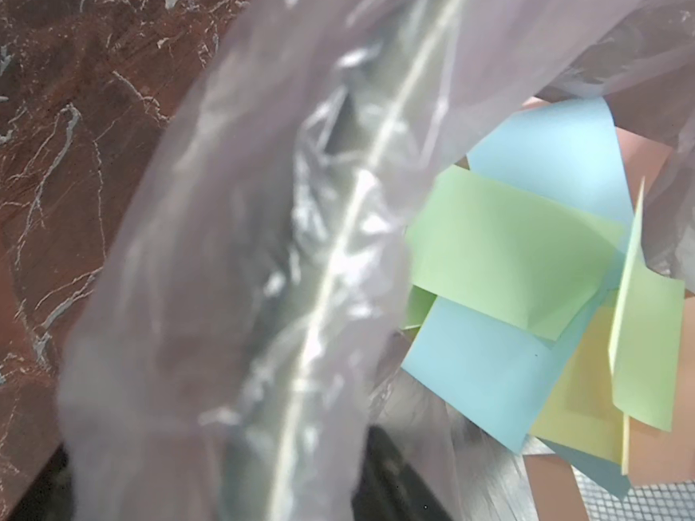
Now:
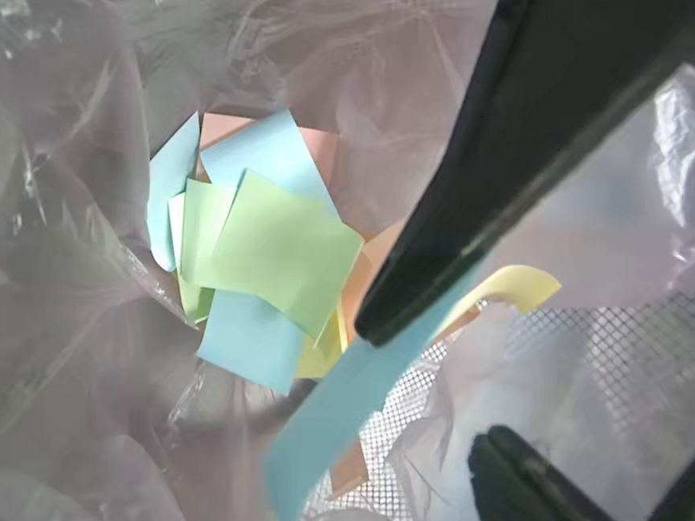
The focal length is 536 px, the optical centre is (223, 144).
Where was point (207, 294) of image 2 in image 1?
[425, 299]
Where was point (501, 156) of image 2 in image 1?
moved
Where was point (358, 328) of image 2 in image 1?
moved
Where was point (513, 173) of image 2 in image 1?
moved
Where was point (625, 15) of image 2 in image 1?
moved
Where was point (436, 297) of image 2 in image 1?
moved
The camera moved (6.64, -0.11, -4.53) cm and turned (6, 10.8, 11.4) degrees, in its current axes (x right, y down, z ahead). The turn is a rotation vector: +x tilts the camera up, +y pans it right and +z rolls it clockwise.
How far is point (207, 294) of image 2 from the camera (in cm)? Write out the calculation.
Same point in image 1: (425, 299)
Lens distortion: small, but non-square pixels can throw off triangulation
Depth by eye ≈ 29.3 cm
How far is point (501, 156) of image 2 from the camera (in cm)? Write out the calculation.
Same point in image 1: it moved, so can't triangulate
Depth by eye ≈ 7.8 cm
